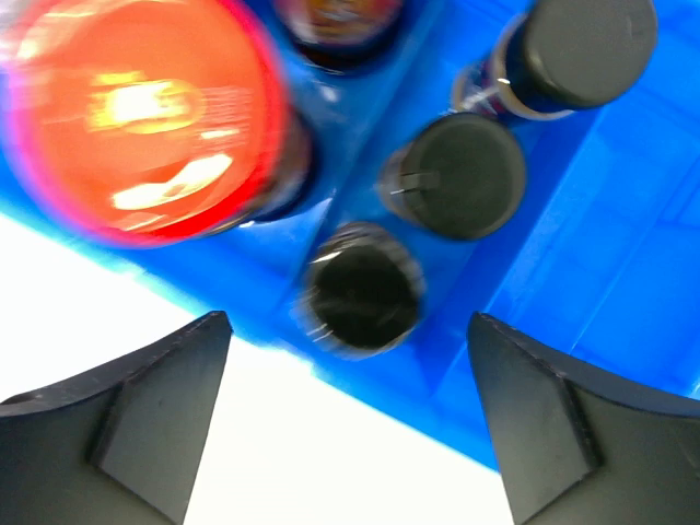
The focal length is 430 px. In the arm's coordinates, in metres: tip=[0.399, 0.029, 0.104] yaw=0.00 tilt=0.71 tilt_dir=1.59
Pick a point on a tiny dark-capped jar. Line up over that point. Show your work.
Tiny dark-capped jar: pixel (363, 289)
Where the gripper would land: (346, 321)
Offset right in the image ≈ 0.006 m
Offset up in the image ≈ 0.014 m
Image right, in the arm's axes = (cos(yaw), sin(yaw)) = (cos(0.00), sin(0.00)) = (1.000, 0.000)
Image up, in the arm's axes = (-sin(yaw), cos(yaw)) = (0.000, 1.000)
Move = offset right × image right + offset up × image up = 0.006 × (1.000, 0.000) + 0.014 × (0.000, 1.000) = (0.006, 0.014) m
Goal = tip + move = (0.399, 0.029) + (0.006, 0.014) = (0.405, 0.043) m
Distance to move = √(0.006² + 0.014²) = 0.015 m
Already lined up (within 0.02 m)? 0.015 < 0.02, so yes
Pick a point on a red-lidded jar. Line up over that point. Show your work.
Red-lidded jar: pixel (143, 121)
Where the gripper would land: (346, 321)
Offset right in the image ≈ -0.046 m
Offset up in the image ≈ 0.061 m
Image right, in the arm's axes = (cos(yaw), sin(yaw)) = (cos(0.00), sin(0.00)) = (1.000, 0.000)
Image up, in the arm's axes = (-sin(yaw), cos(yaw)) = (0.000, 1.000)
Move = offset right × image right + offset up × image up = -0.046 × (1.000, 0.000) + 0.061 × (0.000, 1.000) = (-0.046, 0.061) m
Goal = tip + move = (0.399, 0.029) + (-0.046, 0.061) = (0.353, 0.090) m
Distance to move = √((-0.046)² + 0.061²) = 0.076 m
Already lined up (within 0.02 m)? 0.076 ≥ 0.02, so no
